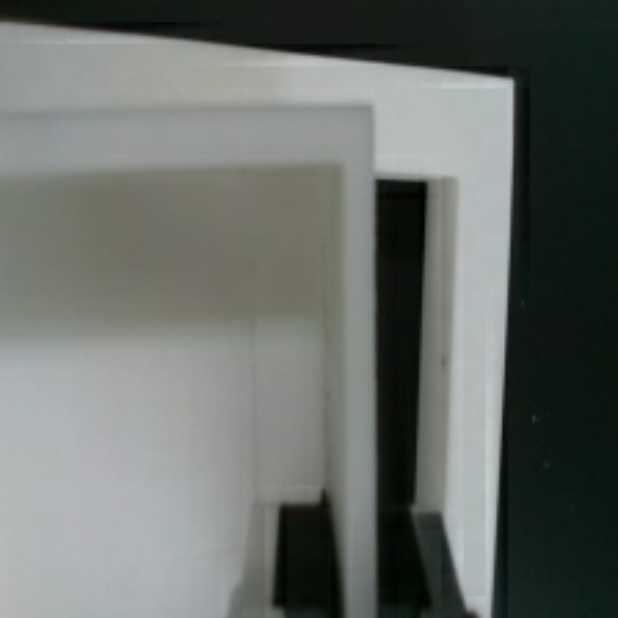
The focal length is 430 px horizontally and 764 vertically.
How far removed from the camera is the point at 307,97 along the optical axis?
0.495ft

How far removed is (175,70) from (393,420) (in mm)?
117

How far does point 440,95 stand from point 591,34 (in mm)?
86

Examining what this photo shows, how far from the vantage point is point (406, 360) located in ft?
0.618

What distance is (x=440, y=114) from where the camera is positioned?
157 millimetres

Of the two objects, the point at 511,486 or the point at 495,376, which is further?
the point at 511,486

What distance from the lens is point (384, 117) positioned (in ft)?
0.508

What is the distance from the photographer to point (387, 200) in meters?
0.181

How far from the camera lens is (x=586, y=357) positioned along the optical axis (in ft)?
0.655

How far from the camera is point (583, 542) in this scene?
207 millimetres

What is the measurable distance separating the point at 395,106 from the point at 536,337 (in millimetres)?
94

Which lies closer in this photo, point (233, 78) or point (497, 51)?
point (233, 78)

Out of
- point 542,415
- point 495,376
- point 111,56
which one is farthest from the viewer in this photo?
point 542,415

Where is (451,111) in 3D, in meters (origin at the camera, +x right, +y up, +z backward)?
(0.050, 0.039, -0.158)

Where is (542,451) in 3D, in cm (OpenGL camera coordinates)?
(10.4, -3.8, -20.0)

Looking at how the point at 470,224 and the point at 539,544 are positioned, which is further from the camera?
the point at 539,544

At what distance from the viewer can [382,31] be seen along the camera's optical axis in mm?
177

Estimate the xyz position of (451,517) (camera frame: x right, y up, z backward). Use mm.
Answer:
(52, -45, -165)

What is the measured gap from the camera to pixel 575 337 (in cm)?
19.8

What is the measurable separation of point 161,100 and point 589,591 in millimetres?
225

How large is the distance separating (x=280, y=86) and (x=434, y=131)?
5.6 cm

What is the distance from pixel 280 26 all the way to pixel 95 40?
0.217ft

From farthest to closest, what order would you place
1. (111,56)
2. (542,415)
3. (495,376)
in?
(542,415), (495,376), (111,56)
